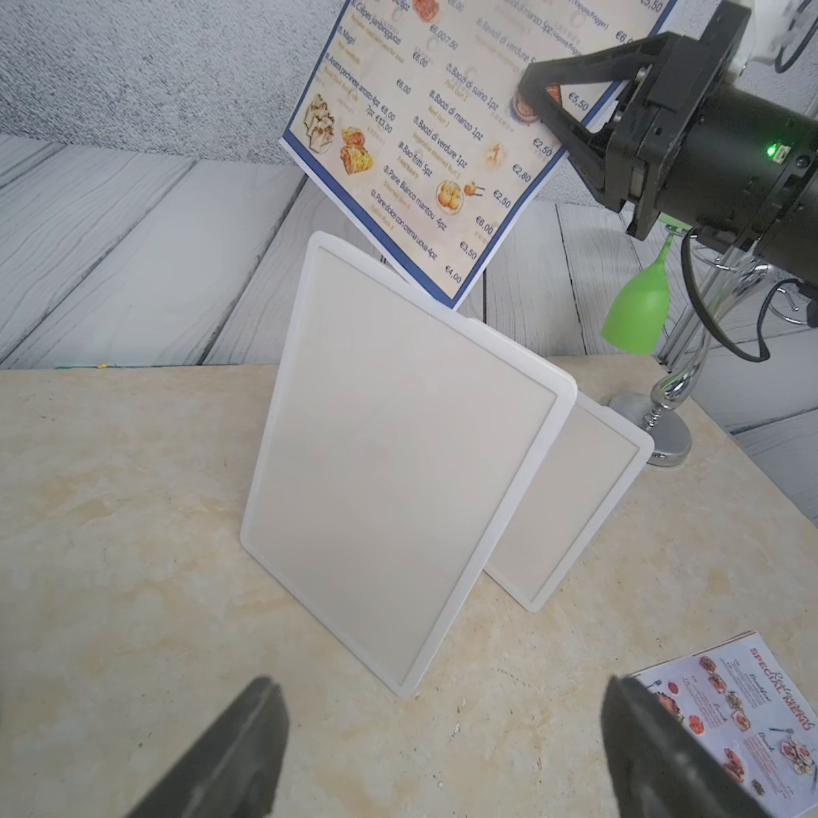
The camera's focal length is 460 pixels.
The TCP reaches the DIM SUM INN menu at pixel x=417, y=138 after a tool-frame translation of 0.008 meters to the left, 0.113 meters up and 0.269 meters forward.
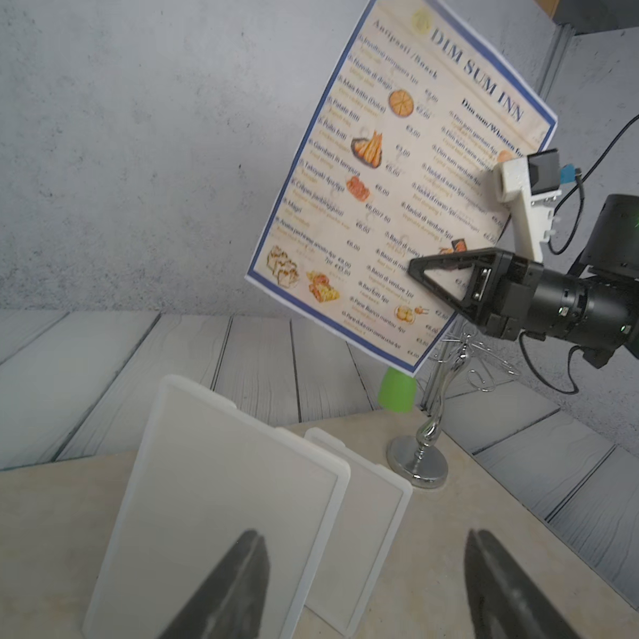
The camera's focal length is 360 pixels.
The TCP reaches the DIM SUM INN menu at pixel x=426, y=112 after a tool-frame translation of 0.060 meters to the right, 0.112 meters up and 0.284 meters forward.
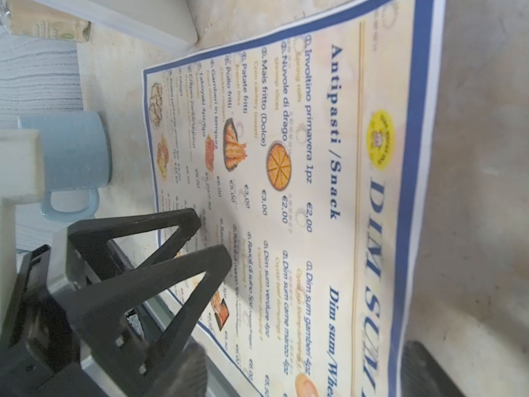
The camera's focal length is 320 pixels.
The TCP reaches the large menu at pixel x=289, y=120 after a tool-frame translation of 0.008 meters to the left, 0.038 meters up and 0.079 meters forward.
